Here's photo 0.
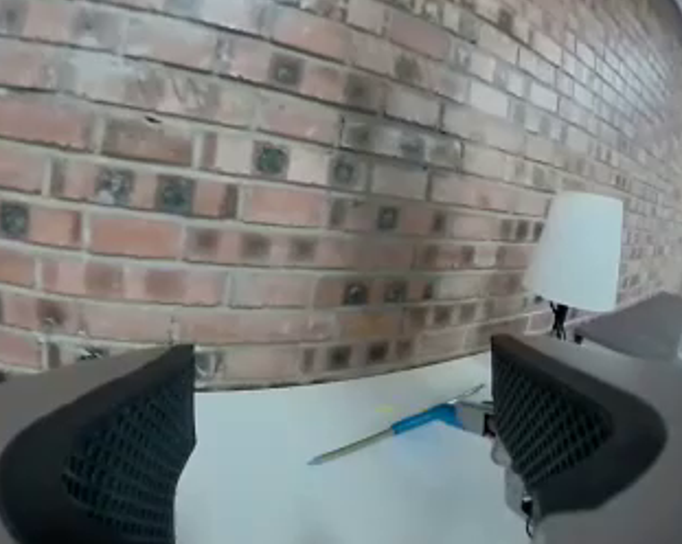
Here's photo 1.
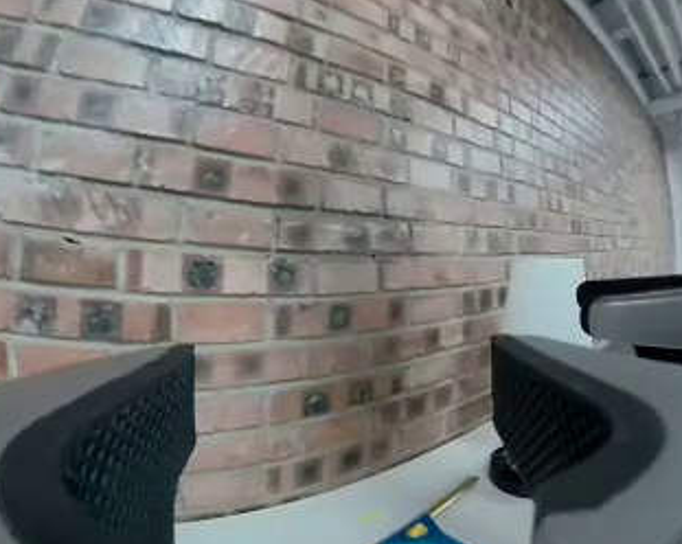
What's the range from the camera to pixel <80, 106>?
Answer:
29.5 cm
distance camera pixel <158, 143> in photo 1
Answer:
35.0 cm
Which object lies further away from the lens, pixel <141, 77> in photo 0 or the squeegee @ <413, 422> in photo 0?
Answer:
the squeegee @ <413, 422> in photo 0
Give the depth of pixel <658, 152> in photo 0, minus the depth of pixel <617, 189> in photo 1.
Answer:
-26.7 cm
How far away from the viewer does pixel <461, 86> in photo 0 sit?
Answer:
49.2 cm
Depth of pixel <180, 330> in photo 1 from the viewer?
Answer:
39.1 cm
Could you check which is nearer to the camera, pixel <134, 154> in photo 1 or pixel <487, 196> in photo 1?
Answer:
pixel <134, 154> in photo 1
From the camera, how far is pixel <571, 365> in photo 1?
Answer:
6.5 cm
